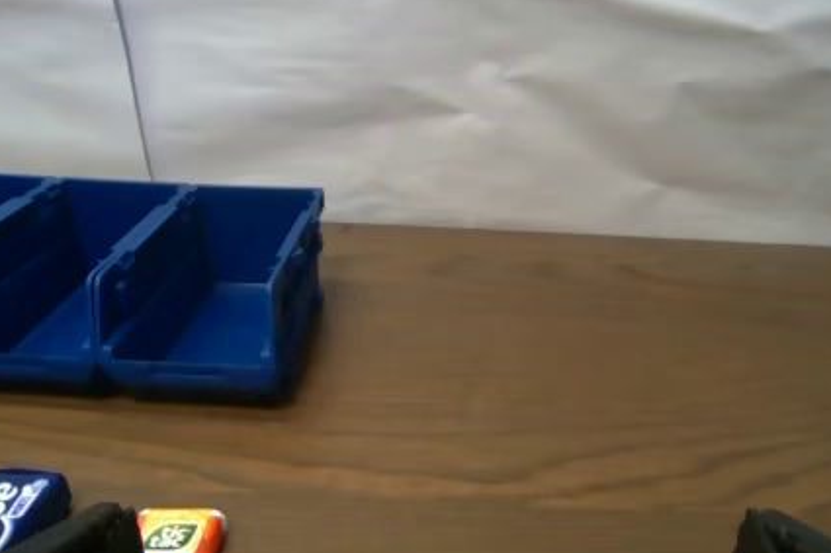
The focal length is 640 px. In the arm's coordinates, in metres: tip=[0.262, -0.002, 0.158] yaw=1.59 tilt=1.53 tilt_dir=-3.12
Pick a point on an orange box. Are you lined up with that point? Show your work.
Orange box: at (184, 532)
Going straight down, the gripper lands: below the picture
Error right in the picture: about -0.111 m
Error up in the picture: about 0.120 m
Picture right, in the arm's axes = (cos(yaw), sin(yaw)) = (cos(1.59), sin(1.59)) = (-0.019, 1.000)
Picture up, in the arm's axes = (-sin(yaw), cos(yaw)) = (-1.000, -0.019)
Move = error right * picture right + error up * picture up = -0.111 * (-0.019, 1.000) + 0.120 * (-1.000, -0.019) = (-0.118, -0.113) m
New position = tip + move = (0.262, -0.002) + (-0.118, -0.113) = (0.144, -0.115) m
Distance to move = sqrt((-0.118)^2 + (-0.113)^2) = 0.163 m
Lined up (within 0.02 m)? 0.163 >= 0.02, so no
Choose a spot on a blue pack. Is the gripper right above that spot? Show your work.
Blue pack: at (14, 503)
Going straight down, the gripper lands: below the picture
Error right in the picture: about -0.186 m
Error up in the picture: about 0.124 m
Picture right, in the arm's axes = (cos(yaw), sin(yaw)) = (cos(1.59), sin(1.59)) = (-0.019, 1.000)
Picture up, in the arm's axes = (-sin(yaw), cos(yaw)) = (-1.000, -0.019)
Move = error right * picture right + error up * picture up = -0.186 * (-0.019, 1.000) + 0.124 * (-1.000, -0.019) = (-0.120, -0.188) m
New position = tip + move = (0.262, -0.002) + (-0.120, -0.188) = (0.142, -0.190) m
Distance to move = sqrt((-0.120)^2 + (-0.188)^2) = 0.223 m
Lined up (within 0.02 m)? 0.223 >= 0.02, so no
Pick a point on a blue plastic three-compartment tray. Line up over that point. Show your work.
Blue plastic three-compartment tray: at (10, 278)
Going straight down, the gripper lands: below the picture
Error right in the picture: about -0.284 m
Error up in the picture: about 0.293 m
Picture right, in the arm's axes = (cos(yaw), sin(yaw)) = (cos(1.59), sin(1.59)) = (-0.019, 1.000)
Picture up, in the arm's axes = (-sin(yaw), cos(yaw)) = (-1.000, -0.019)
Move = error right * picture right + error up * picture up = -0.284 * (-0.019, 1.000) + 0.293 * (-1.000, -0.019) = (-0.288, -0.290) m
New position = tip + move = (0.262, -0.002) + (-0.288, -0.290) = (-0.026, -0.292) m
Distance to move = sqrt((-0.288)^2 + (-0.290)^2) = 0.409 m
Already lined up (within 0.02 m)? 0.409 >= 0.02, so no
